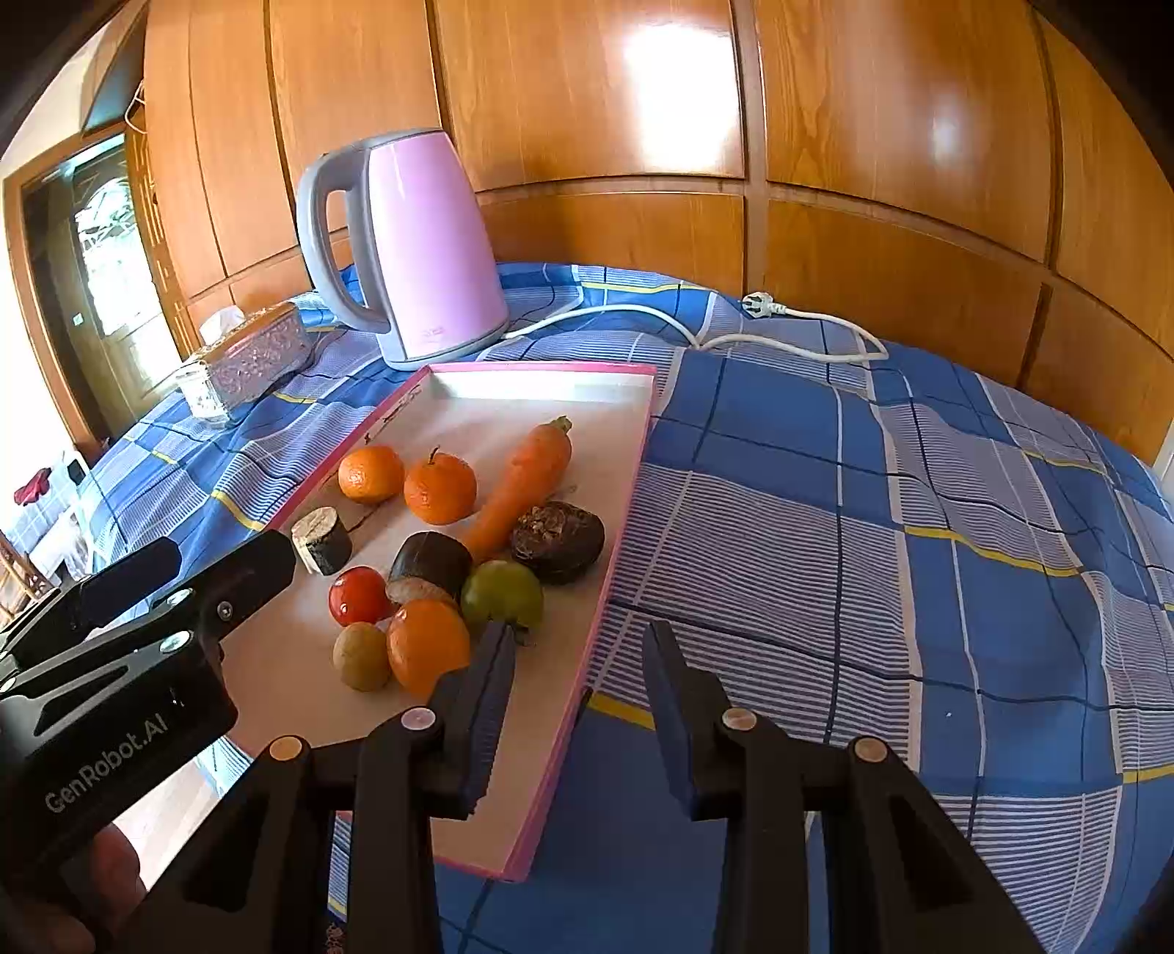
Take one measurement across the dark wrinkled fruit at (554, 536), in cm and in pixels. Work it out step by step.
Physical span ≈ 3.7 cm
Edges: (527, 513), (590, 566)
Span in pixels = √((590 − 527)² + (566 − 513)²) = 82 px
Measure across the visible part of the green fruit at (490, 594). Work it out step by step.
Physical span ≈ 3.1 cm
Edges: (462, 596), (542, 593)
Span in pixels = √((542 − 462)² + (596 − 593)²) = 80 px
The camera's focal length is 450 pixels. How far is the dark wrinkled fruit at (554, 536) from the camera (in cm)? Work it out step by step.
Depth = focal length × physical span / span in pixels = 450 × 3.7 / 82 = 20.3 cm
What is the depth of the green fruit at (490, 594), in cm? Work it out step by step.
Depth = focal length × physical span / span in pixels = 450 × 3.1 / 80 = 17.4 cm
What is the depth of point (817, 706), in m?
0.146
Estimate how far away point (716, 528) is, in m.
0.226
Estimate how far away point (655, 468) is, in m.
0.265
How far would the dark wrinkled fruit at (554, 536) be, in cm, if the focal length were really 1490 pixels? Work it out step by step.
Depth = focal length × physical span / span in pixels = 1490 × 3.7 / 82 = 67.2 cm
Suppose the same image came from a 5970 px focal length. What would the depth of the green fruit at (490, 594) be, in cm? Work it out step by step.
Depth = focal length × physical span / span in pixels = 5970 × 3.1 / 80 = 231.3 cm
